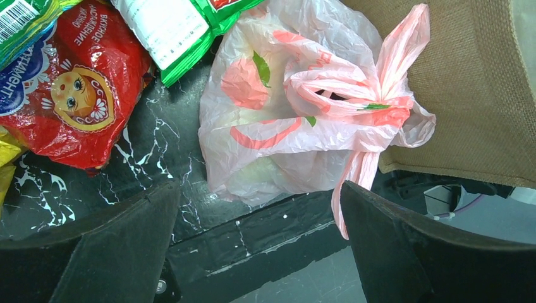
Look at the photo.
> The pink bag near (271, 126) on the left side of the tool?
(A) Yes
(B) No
B
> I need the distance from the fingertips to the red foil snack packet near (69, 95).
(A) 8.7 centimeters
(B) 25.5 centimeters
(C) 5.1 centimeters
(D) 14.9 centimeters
B
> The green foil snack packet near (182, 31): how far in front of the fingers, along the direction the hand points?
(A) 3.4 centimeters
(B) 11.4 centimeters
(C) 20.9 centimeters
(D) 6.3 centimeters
C
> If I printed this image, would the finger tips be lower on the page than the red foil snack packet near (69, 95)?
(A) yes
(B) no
A
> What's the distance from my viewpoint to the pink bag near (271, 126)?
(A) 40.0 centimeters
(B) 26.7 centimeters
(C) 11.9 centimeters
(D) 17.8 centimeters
B
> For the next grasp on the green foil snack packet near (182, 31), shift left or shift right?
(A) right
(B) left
B
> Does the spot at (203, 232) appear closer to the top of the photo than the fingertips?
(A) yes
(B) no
B
